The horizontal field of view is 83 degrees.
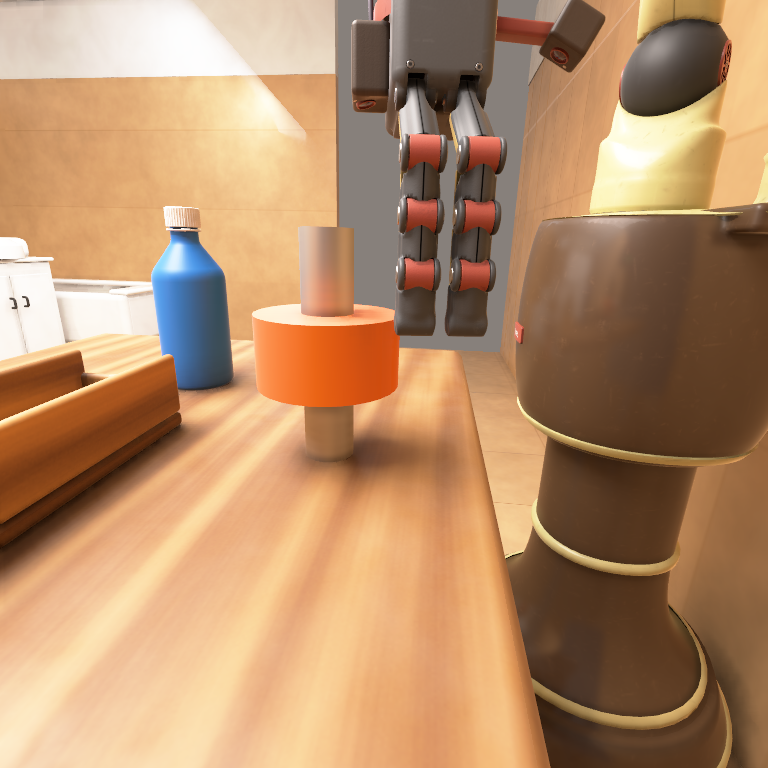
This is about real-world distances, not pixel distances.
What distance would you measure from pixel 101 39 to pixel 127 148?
0.773 m

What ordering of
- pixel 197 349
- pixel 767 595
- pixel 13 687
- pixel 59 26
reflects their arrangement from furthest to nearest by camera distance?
pixel 59 26, pixel 767 595, pixel 197 349, pixel 13 687

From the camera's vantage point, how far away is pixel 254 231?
372.6cm

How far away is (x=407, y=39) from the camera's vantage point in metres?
0.209

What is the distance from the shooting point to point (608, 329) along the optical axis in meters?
0.572

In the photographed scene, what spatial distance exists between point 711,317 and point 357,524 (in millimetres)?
528

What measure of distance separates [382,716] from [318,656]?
33 mm

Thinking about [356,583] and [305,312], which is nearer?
[356,583]

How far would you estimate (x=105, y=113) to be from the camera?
357.8 centimetres

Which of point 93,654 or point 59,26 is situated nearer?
point 93,654

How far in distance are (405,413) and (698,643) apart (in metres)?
0.890

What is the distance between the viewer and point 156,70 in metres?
3.431

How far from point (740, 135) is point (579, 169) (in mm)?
1208

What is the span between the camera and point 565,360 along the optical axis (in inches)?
24.53

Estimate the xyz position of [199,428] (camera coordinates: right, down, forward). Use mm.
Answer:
(-155, 37, 362)

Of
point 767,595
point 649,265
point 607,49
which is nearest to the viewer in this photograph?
point 649,265

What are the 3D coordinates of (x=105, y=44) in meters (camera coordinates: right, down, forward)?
(-2.204, -2.686, 3.417)

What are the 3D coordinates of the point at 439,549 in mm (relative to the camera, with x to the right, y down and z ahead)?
(29, 86, 225)

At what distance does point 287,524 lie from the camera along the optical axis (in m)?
0.242

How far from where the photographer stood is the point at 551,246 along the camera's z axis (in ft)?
2.082

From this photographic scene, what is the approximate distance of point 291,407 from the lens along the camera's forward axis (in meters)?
0.413

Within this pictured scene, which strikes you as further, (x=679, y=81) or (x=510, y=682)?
(x=679, y=81)

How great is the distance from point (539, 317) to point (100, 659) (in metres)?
0.637
